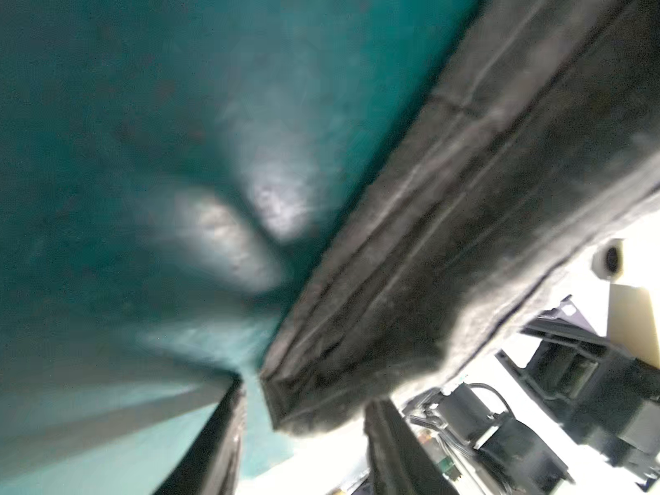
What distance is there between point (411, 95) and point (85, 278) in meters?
0.06

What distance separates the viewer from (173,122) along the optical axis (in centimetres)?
3.6

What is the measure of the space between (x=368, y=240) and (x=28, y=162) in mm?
69

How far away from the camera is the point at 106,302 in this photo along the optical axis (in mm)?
47

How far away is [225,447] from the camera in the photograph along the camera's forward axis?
7.3 cm

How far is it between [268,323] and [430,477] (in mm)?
51

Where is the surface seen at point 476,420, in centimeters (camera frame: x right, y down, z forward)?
(21.3, 23.9, 43.8)

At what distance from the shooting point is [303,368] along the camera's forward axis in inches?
3.95

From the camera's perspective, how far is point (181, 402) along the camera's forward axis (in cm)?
8.0

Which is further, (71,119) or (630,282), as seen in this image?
(630,282)

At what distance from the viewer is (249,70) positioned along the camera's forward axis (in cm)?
3.7

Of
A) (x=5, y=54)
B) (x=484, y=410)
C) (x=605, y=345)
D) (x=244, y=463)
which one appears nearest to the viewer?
(x=5, y=54)

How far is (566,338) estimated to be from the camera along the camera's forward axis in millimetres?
240

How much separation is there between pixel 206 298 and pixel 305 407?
0.06 m

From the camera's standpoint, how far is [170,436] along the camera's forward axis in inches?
3.51

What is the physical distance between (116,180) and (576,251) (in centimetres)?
9.9

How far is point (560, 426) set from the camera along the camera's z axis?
8.93 inches

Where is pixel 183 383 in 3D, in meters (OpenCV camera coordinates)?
(-0.041, 0.035, 0.075)

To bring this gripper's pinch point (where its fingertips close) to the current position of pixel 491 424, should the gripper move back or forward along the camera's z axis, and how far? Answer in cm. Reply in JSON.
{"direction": "forward", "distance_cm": 34.0}

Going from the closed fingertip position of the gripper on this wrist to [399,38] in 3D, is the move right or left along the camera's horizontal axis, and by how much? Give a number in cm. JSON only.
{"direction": "right", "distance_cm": 2.1}

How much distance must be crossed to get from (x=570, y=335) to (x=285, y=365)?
246 millimetres

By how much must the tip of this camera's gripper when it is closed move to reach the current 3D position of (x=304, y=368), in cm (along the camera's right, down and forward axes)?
(0.1, -0.8, 0.6)

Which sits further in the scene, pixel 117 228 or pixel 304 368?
pixel 304 368

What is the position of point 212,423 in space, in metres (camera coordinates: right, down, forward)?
(-0.033, 0.045, 0.074)

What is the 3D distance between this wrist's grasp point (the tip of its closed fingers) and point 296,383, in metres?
0.008

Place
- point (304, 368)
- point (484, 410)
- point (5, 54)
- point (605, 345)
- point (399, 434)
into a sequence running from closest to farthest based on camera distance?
point (5, 54)
point (399, 434)
point (304, 368)
point (605, 345)
point (484, 410)
